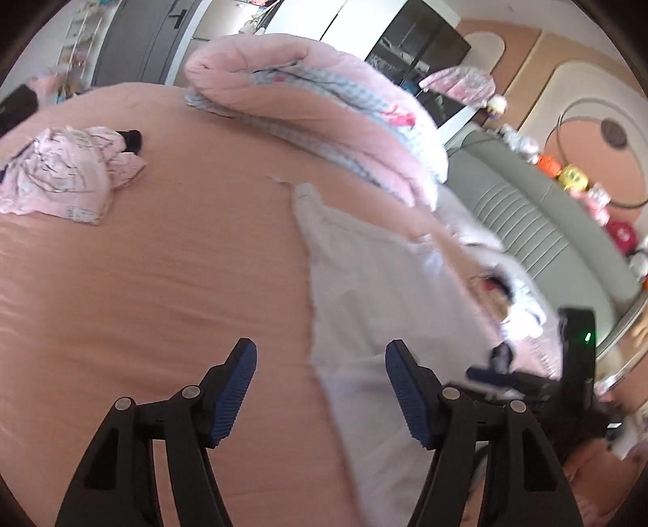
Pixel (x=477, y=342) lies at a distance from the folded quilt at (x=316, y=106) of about 0.65 m.
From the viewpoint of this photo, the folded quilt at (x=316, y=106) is 0.54 m away.
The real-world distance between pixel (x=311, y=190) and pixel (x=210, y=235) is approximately 0.26 m.
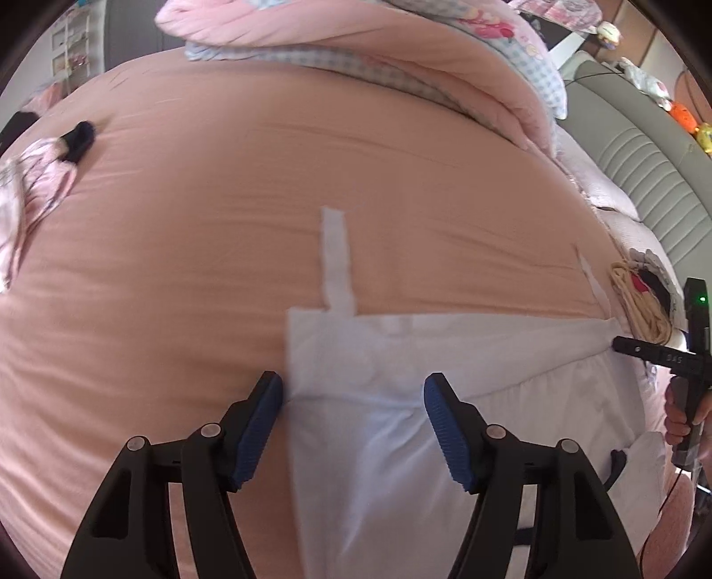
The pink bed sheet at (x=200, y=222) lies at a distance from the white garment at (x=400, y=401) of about 0.14 m.
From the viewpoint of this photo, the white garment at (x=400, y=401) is 0.11 m away.
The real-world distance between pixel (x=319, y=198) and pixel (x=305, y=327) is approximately 0.09 m.
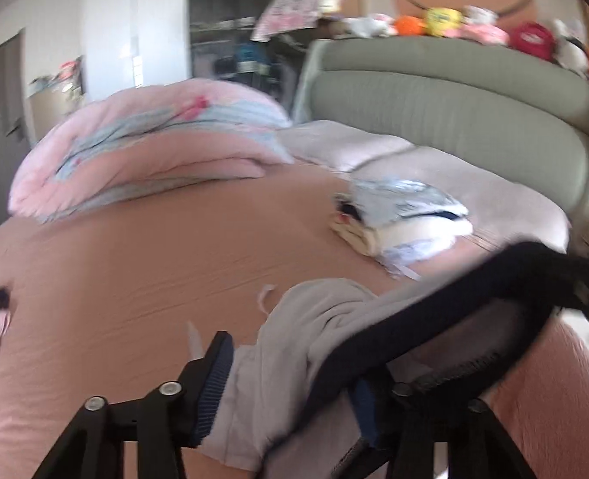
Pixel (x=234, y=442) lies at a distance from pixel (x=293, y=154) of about 1.00 m.
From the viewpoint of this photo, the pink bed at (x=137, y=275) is 0.41 m away.
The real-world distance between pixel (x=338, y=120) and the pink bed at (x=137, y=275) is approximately 1.23 m.
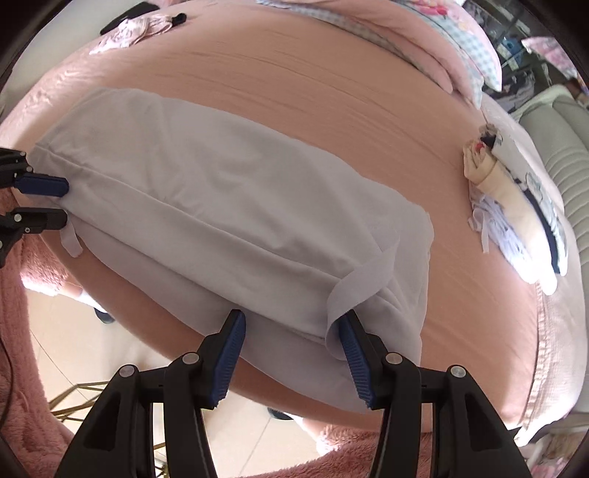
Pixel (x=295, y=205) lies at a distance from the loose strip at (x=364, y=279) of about 0.06 m.
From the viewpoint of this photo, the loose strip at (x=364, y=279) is 0.11 m away.
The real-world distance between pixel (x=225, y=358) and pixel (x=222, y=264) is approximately 0.06 m.
